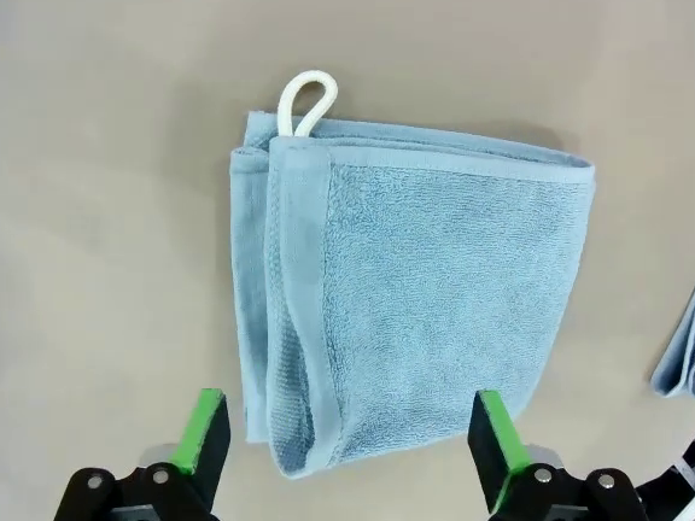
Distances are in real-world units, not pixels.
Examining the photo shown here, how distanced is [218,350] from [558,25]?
23.8 centimetres

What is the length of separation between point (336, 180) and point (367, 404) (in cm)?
11.3

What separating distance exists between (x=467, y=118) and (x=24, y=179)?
8.13 inches

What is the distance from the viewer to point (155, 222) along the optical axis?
18.2 centimetres

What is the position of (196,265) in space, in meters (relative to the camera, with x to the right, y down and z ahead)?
(-0.071, 0.002, 0.196)

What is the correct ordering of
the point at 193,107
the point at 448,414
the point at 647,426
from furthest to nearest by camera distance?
the point at 647,426 → the point at 448,414 → the point at 193,107

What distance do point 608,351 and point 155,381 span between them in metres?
0.32

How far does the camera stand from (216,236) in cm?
19.1

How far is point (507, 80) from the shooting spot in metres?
0.18

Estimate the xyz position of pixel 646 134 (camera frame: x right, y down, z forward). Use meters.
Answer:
(0.178, -0.076, 0.210)

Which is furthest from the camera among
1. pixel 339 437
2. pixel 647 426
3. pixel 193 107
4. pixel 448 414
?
pixel 647 426

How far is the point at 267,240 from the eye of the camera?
17.3 centimetres

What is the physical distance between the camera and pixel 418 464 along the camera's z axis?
302 mm

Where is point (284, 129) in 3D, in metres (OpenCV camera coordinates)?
(-0.026, -0.053, 0.170)

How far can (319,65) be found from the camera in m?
0.17

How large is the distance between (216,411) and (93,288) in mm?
113

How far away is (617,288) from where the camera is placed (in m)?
0.26

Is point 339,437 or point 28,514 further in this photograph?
point 28,514

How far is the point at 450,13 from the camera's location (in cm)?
16.4

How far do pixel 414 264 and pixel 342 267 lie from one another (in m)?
0.03

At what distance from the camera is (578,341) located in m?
0.28

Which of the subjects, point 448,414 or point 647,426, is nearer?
point 448,414

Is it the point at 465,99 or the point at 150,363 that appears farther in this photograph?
the point at 150,363
